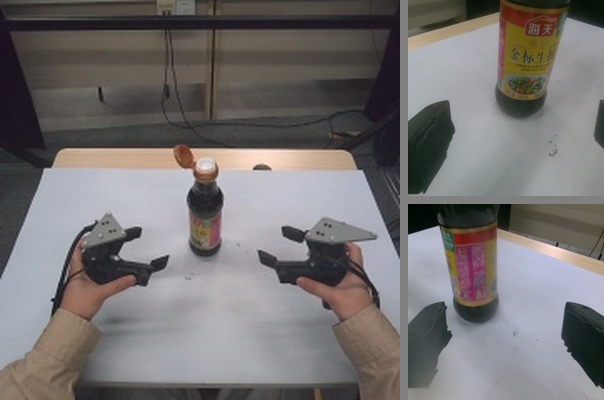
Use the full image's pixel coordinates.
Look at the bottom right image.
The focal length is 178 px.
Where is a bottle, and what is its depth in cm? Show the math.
Position in the image: (473, 270)
Opposite edges: (447, 263), (496, 263)
Size in pixels = 496 - 447 = 49 px
True size: about 5.6 cm
Distance = focal length * true size / size in pixels = 178 * 5.6 / 49 = 20.3 cm
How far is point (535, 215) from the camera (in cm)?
153.2
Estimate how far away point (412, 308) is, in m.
0.281
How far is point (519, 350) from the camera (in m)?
0.216
